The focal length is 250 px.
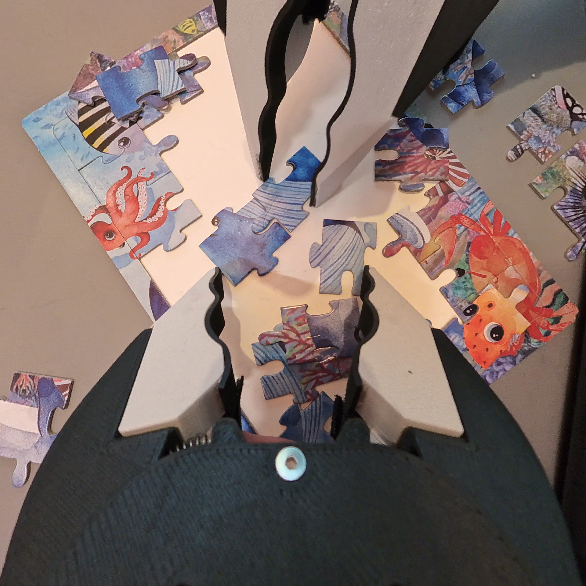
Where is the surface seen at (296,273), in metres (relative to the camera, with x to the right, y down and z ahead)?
(0.002, -0.012, 0.153)

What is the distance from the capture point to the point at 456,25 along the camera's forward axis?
72 mm

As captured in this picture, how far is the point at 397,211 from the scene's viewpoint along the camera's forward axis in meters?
0.156

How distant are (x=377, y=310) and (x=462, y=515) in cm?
6.3

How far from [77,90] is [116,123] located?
0.108ft

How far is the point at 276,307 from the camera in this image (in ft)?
0.498

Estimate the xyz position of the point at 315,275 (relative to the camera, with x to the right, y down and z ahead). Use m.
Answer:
(0.014, -0.011, 0.153)

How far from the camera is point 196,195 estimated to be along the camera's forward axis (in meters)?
0.157

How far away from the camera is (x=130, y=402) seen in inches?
2.54

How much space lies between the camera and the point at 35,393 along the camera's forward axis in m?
0.145

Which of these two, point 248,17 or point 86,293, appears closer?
point 248,17

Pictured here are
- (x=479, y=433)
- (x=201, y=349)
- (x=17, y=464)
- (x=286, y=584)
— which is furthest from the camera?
(x=17, y=464)

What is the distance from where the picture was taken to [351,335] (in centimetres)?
14.8

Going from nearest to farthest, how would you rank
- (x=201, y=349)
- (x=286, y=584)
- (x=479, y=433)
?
(x=286, y=584) → (x=479, y=433) → (x=201, y=349)

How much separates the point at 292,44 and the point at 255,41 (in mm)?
29

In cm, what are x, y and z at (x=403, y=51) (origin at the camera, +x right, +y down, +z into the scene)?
(3.6, -7.9, 8.1)

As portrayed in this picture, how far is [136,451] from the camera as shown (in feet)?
0.180

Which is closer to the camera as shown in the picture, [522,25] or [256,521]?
[256,521]

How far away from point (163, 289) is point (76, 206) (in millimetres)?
77

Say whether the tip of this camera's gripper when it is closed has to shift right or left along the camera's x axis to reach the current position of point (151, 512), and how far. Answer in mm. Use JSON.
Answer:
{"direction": "left", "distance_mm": 25}

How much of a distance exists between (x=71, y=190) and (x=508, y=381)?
0.968ft

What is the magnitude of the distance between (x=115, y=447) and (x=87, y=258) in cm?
14.1

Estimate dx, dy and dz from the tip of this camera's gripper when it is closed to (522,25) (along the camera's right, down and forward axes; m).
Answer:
(0.155, -0.166, 0.015)

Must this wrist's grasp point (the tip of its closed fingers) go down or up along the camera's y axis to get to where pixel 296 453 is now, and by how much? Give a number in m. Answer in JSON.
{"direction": "down", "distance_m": 0.049}

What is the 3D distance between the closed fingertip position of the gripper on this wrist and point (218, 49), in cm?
15.5

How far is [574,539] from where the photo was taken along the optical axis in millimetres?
129
